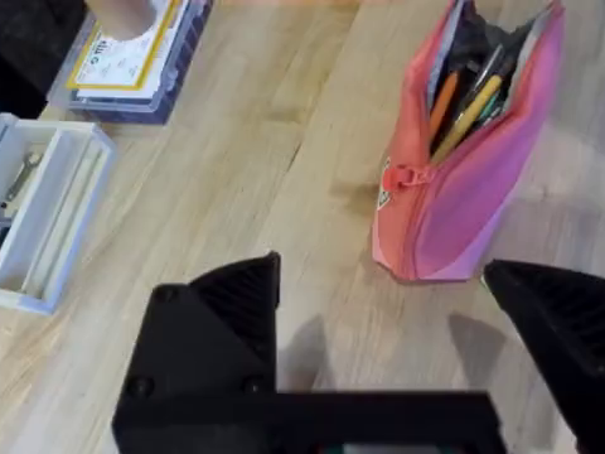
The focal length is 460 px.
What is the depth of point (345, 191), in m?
0.406
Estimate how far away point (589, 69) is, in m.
0.401
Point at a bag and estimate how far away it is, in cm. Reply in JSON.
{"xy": [444, 194], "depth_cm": 28.9}
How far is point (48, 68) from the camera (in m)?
1.455
